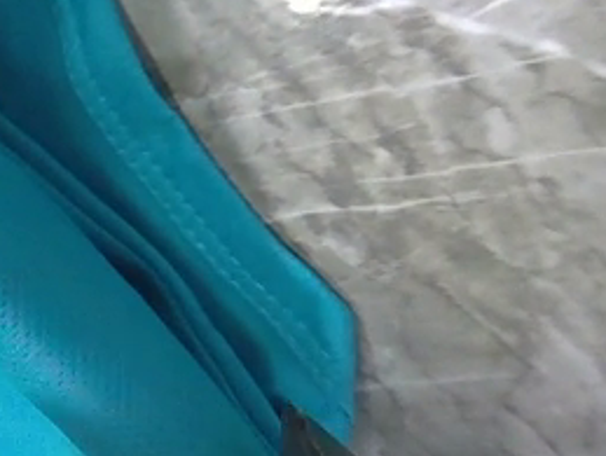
depth of the spot at (417, 242) (centimeters) ... 16.3
depth reading for the spot at (258, 419) (centimeters) ... 17.1
the spot at (64, 108) to the spot at (394, 417) dist (centimeters) ... 8.5
the spot at (462, 394) depth estimate (centimeters) ... 16.8
the spot at (64, 108) z-depth (centimeters) ... 17.2
depth reading for the spot at (522, 375) (centimeters) ... 16.3
the spot at (553, 401) range from camera (centimeters) ... 16.2
distance from the spot at (553, 401) to the spot at (258, 419) (centimeters) ... 5.2
